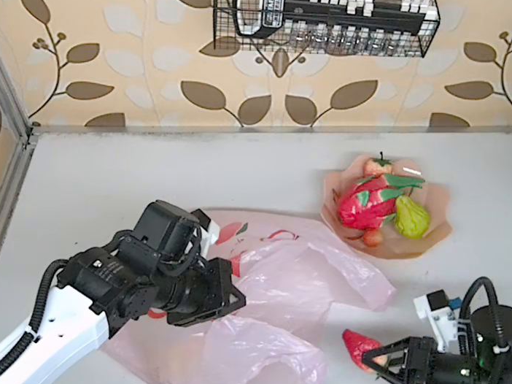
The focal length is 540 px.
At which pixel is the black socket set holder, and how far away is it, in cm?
(263, 9), 85.8 cm
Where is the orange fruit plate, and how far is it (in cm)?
(335, 180), 108.2 cm
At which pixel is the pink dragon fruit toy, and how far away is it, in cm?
(369, 203), 97.8 cm
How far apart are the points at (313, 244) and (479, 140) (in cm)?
58.6
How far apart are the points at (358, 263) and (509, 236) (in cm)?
38.5
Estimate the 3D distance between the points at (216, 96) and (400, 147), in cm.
42.7
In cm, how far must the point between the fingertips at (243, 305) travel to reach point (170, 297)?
15.8
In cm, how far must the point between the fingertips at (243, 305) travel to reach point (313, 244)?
16.1
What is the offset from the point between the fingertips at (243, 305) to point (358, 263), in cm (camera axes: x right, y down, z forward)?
18.0, -4.5, 8.9
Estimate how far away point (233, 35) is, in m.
0.915
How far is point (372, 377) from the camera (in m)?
0.761
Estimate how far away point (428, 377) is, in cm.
67.4
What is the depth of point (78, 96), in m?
1.193
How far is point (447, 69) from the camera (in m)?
1.137
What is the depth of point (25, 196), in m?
1.135
